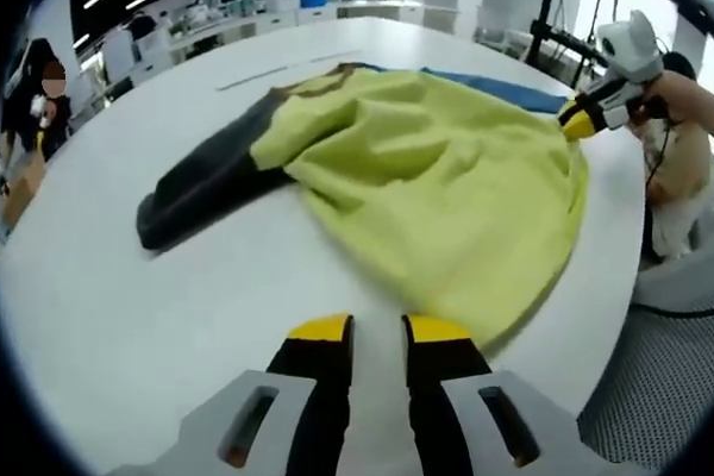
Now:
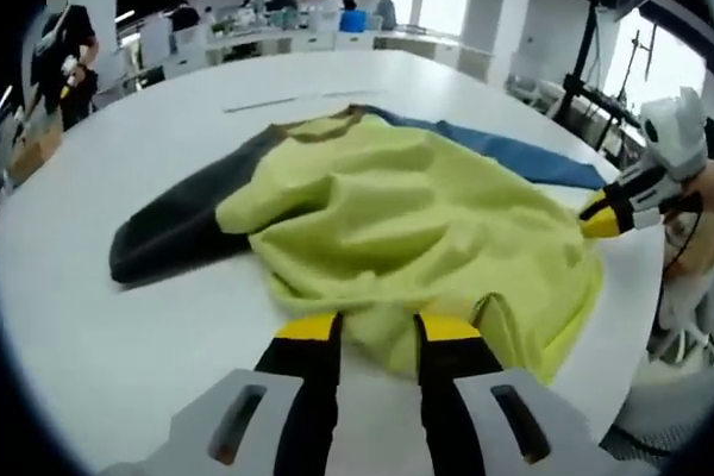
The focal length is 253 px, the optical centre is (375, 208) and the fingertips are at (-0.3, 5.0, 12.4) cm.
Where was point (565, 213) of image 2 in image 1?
[547, 124]
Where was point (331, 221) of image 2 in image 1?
[362, 134]
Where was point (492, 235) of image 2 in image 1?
[486, 147]
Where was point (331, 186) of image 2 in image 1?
[356, 107]
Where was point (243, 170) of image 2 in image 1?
[256, 126]
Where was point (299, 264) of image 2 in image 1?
[338, 176]
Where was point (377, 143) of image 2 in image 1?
[377, 83]
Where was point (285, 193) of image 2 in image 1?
[316, 119]
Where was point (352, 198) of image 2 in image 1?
[375, 115]
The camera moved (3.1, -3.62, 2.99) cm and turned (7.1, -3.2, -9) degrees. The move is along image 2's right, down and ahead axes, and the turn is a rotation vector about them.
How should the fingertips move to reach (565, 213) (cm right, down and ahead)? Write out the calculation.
Same point in image 1: (547, 124)
Lens distortion: too large to triangulate
Estimated depth ≈ 20.1 cm
Right of the camera ≈ 19.1 cm
Down from the camera ≈ 0.5 cm
Offset = (right, down, depth) − fingertips = (19.1, 0.5, 20.1) − (-0.3, 5.0, 12.4) = (19.4, -4.5, 7.7) cm
If I closed now, would that point be between the fingertips? no
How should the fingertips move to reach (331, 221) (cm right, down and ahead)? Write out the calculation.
Same point in image 1: (362, 134)
Lens distortion: small
With the camera's turn undone = (362, 134) rotated by (-7.1, 3.2, 9) degrees = (385, 167)
Shift in x = 385 − 331 = 54 px
Pixels from centre = 385 − 375 = 10 px
Depth = (focal length × move right − pixels from centre × move ahead) / shift = (253 × 3.1 − 10 × 2.99) / 54 = (784.3 − 29.9) / 54 = 754.4 / 54 = 14.0 cm
Right of the camera = (x − centre x) × depth / focal length = (331 − 375) × 14.0 / 253 = -2.4 cm
Down from the camera = (y − centre y) × depth / focal length = (221 − 208) × 14.0 / 253 = 0.7 cm
Offset = (right, down, depth) − fingertips = (-2.4, 0.7, 14.0) − (-0.3, 5.0, 12.4) = (-2.1, -4.3, 1.6) cm
If I closed now, would that point be between the fingertips? no
